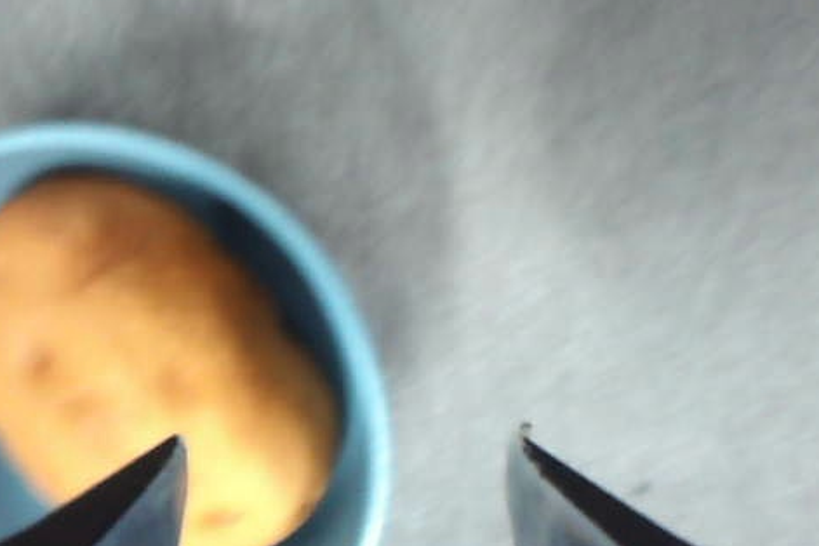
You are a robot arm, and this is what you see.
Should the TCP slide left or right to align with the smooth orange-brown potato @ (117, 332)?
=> Left.
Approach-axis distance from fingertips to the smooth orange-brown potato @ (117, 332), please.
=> About 0.021 m.
